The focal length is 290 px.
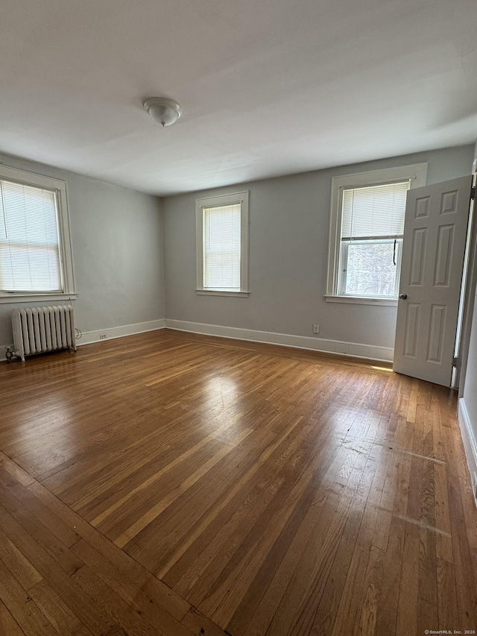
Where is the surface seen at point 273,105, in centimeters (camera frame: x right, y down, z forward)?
(30, -186, 255)

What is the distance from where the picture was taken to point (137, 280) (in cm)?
569

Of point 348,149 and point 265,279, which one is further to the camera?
point 265,279

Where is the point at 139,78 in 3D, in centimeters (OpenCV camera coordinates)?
(-74, -179, 219)

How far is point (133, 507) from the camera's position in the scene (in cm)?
149

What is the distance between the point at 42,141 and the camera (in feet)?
10.8

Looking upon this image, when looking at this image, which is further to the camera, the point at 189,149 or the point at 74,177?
the point at 74,177

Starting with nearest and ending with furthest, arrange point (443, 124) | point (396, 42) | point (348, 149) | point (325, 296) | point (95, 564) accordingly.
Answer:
point (95, 564)
point (396, 42)
point (443, 124)
point (348, 149)
point (325, 296)

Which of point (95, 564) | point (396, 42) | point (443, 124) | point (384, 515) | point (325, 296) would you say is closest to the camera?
point (95, 564)

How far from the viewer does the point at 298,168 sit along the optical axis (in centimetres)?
418

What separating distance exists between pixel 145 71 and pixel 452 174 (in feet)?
11.4

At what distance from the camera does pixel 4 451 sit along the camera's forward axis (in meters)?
1.95

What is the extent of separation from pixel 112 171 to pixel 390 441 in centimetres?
484

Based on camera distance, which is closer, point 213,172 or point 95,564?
point 95,564

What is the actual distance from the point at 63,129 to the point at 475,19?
3428mm

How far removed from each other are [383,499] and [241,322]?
391 centimetres

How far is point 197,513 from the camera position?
1451mm

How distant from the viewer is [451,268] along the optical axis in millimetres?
3025

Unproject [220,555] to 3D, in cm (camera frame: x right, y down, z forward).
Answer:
(-7, 101, 124)

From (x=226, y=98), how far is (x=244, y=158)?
142 cm

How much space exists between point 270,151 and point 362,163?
52.2 inches

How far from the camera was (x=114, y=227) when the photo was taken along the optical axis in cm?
516

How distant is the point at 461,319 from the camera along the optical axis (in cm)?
292
